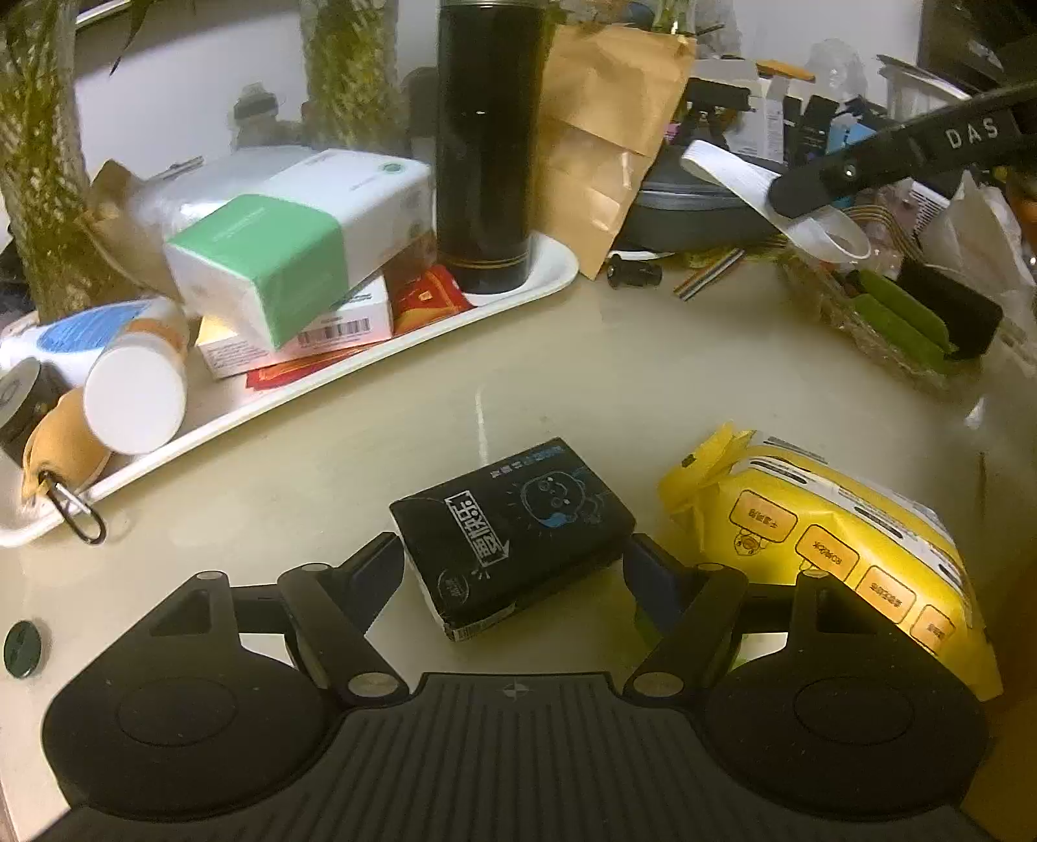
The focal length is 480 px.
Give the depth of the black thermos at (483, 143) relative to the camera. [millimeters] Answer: The black thermos at (483, 143) sits about 236 mm away.
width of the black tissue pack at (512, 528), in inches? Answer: Roughly 1.8 in.
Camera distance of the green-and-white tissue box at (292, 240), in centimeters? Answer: Roughly 18.3 cm.
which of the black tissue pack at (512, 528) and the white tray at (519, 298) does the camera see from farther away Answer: The white tray is the more distant one.
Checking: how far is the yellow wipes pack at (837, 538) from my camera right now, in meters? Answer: Around 0.115 m.
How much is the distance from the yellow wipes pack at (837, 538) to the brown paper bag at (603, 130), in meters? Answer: Looks like 0.308 m.
